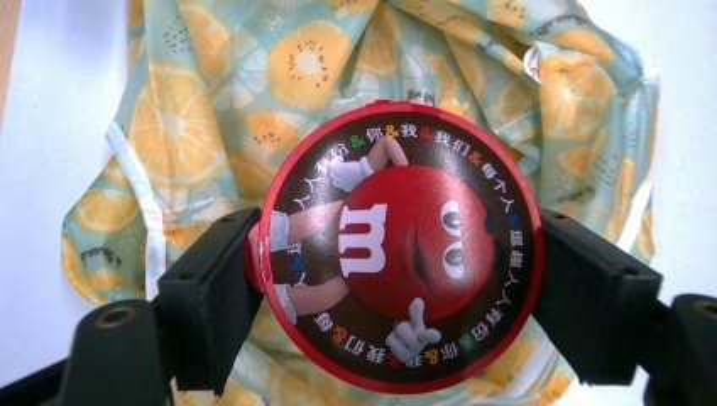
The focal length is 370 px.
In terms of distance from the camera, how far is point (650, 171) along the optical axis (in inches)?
7.49

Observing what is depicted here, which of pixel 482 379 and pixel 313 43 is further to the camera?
pixel 313 43

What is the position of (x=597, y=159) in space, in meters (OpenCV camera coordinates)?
(0.113, -0.020, 0.173)

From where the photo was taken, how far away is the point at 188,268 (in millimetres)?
67

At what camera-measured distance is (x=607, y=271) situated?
0.066m

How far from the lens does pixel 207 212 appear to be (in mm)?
147

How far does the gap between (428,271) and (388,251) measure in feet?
0.033

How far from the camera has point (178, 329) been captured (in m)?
0.065

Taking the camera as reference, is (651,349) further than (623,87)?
No

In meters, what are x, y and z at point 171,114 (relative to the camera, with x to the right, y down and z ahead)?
(-0.076, -0.036, 0.150)

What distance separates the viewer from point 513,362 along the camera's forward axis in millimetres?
160

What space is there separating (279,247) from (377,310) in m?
0.026

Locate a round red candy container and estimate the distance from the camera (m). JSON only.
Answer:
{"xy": [398, 246], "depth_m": 0.082}

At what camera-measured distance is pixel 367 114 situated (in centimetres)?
8.3

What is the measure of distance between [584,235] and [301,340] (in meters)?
0.065

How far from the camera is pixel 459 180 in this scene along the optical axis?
8.3 centimetres

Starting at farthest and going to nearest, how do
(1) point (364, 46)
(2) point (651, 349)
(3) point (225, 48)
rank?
(1) point (364, 46) > (3) point (225, 48) > (2) point (651, 349)

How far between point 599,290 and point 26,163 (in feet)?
0.794

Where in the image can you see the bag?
(210, 102)
